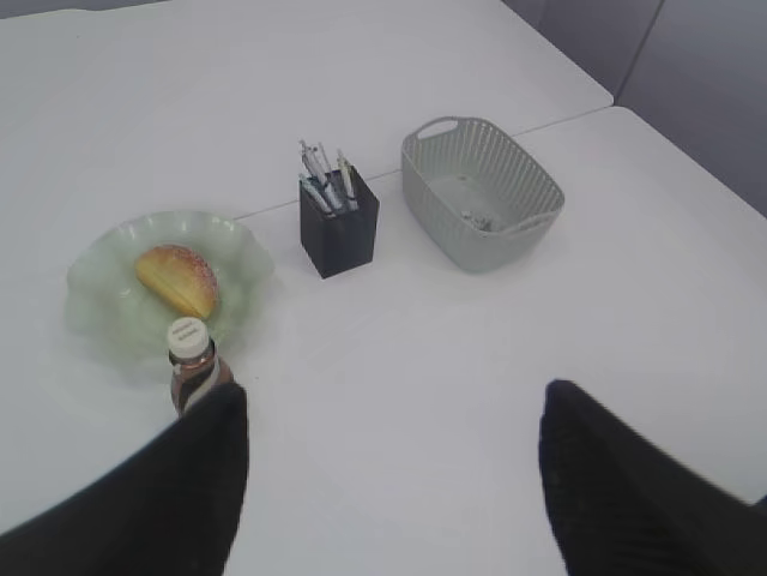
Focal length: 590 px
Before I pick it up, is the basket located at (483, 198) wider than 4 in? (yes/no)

yes

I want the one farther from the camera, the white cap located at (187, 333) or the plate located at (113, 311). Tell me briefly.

The plate.

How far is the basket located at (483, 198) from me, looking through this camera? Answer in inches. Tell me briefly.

33.7 in.

